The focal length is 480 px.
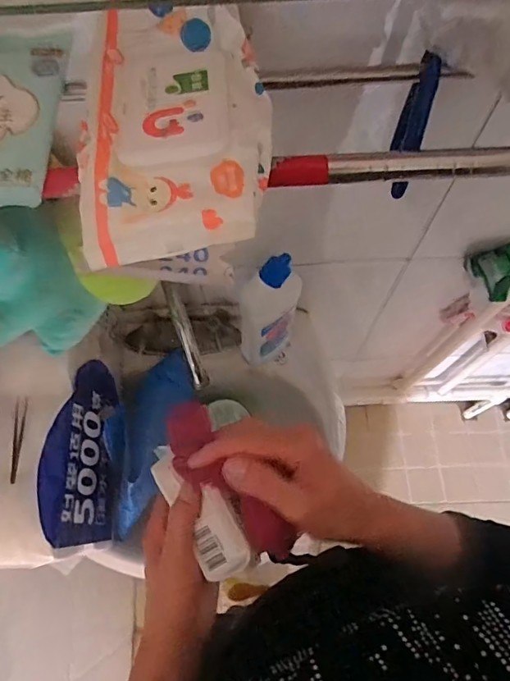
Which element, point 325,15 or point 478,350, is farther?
point 478,350

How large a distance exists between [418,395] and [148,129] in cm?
110.1

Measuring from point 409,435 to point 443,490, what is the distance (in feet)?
0.58

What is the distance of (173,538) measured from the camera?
1.261ft

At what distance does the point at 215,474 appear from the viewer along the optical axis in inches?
13.68

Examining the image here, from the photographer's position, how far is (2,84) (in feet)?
1.05

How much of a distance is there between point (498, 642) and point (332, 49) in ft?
1.29

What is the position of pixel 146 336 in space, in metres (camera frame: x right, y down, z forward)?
(-0.168, -0.006, 0.740)

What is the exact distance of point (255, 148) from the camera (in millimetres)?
275

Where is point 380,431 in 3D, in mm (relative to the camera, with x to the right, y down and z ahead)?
(379, 277, 1452)

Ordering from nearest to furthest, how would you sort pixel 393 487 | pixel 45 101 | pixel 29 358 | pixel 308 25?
pixel 45 101 < pixel 308 25 < pixel 29 358 < pixel 393 487

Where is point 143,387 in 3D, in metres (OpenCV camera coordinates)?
(-0.170, 0.072, 0.733)

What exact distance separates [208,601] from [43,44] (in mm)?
443

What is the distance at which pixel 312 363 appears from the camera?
75.4 cm

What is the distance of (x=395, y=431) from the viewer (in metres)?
1.45

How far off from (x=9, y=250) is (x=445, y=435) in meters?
1.35

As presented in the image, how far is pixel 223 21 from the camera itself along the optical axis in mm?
304

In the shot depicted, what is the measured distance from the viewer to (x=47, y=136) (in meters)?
0.31

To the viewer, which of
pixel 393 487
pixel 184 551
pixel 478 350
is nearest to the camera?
pixel 184 551

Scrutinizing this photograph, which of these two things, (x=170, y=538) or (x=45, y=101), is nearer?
(x=45, y=101)

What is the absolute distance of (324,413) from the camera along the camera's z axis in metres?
0.71

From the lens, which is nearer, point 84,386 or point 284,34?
point 284,34

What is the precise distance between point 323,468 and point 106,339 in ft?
1.31
